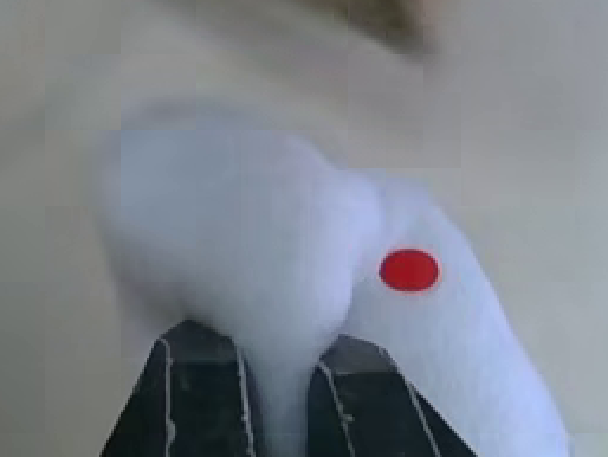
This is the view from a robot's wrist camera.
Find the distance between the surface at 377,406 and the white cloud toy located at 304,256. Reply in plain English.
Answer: Approximately 22 millimetres.
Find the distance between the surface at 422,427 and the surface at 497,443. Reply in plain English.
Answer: Approximately 32 millimetres.
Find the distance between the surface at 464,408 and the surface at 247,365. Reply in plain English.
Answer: Approximately 31 millimetres.
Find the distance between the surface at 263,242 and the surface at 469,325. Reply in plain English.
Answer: Approximately 29 millimetres.
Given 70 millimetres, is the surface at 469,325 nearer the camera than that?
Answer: No.
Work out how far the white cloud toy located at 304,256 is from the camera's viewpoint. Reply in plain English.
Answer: 93 millimetres.
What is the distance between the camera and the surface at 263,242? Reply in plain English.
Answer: 93 millimetres or so.
